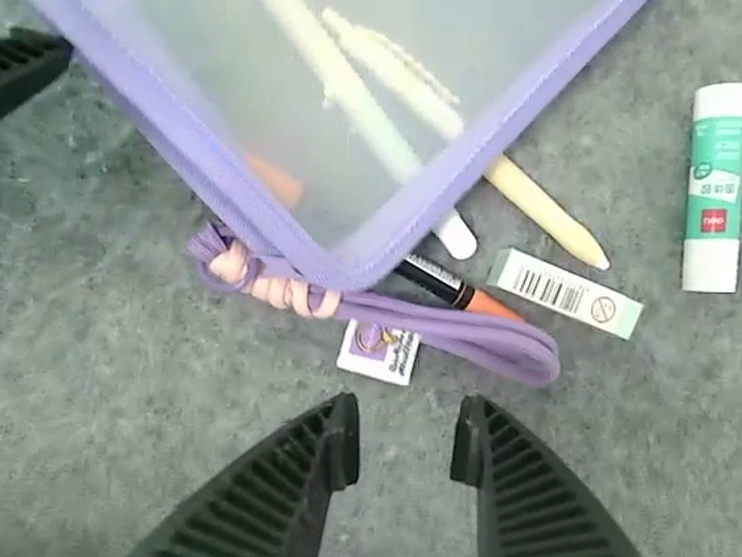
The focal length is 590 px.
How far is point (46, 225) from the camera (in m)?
0.21
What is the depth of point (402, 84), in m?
0.23
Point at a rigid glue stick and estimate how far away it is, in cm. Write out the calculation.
Location: (721, 105)
Endpoints: (708, 291), (723, 84)
Size in the image = sqrt((723 - 708)^2 + (291 - 84)^2) = 208 px
Real size: about 8.1 cm
Distance from the camera = focal length * real size / size in the image = 590 * 8.1 / 208 = 23.0 cm
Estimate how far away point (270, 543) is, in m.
0.09
